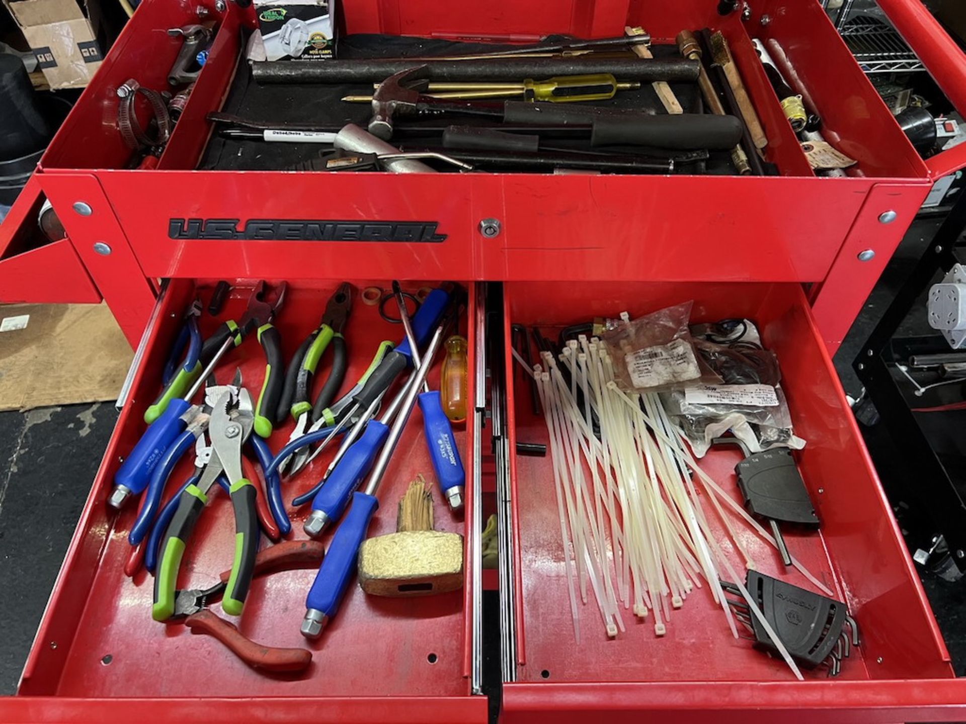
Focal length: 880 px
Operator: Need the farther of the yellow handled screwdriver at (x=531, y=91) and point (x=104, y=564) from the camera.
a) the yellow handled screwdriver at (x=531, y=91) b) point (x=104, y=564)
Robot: a)
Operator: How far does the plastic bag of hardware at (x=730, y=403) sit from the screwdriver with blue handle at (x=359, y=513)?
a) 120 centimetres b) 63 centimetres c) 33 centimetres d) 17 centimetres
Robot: c)
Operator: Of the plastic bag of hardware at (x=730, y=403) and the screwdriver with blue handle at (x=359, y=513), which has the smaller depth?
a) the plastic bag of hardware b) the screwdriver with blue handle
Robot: b)
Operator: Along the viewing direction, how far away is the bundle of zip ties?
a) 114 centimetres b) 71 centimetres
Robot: b)
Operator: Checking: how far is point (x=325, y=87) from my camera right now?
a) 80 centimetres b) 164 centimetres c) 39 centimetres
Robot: a)
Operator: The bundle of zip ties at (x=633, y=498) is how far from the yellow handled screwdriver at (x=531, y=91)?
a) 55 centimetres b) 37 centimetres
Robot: b)
